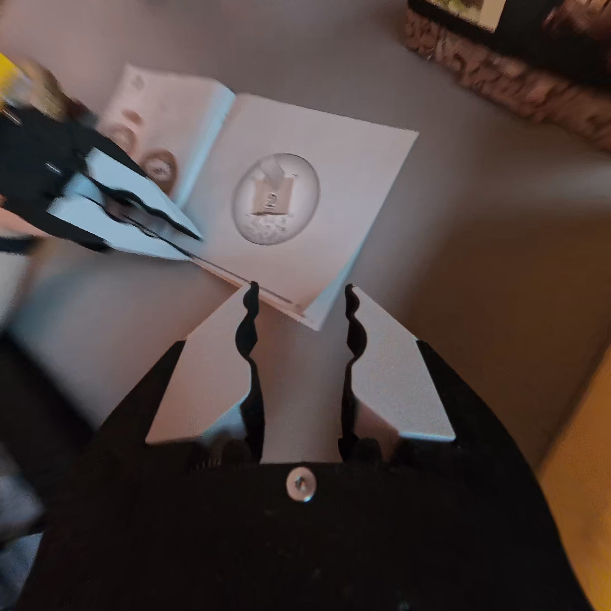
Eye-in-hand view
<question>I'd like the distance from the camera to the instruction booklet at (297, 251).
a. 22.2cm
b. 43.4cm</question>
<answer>a.</answer>
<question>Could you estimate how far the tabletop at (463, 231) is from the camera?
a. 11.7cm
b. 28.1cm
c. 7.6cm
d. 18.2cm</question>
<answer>d.</answer>
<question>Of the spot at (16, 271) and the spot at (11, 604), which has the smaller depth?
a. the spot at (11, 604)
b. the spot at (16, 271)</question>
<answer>a.</answer>
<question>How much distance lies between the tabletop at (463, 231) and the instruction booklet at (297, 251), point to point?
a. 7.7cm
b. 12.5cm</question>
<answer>b.</answer>
